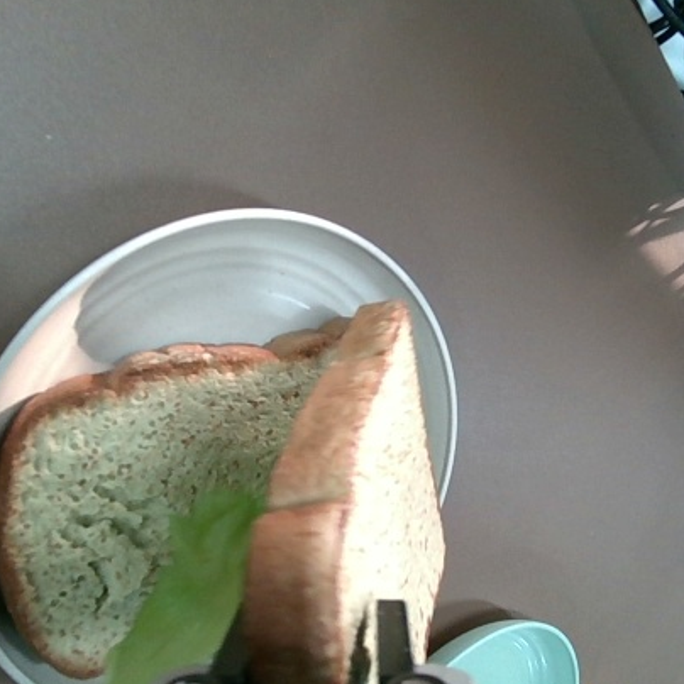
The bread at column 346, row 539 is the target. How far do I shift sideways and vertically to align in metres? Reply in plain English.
The end effector points straight at the bread at column 346, row 539 after shifting 0.007 m right and 0.036 m up.
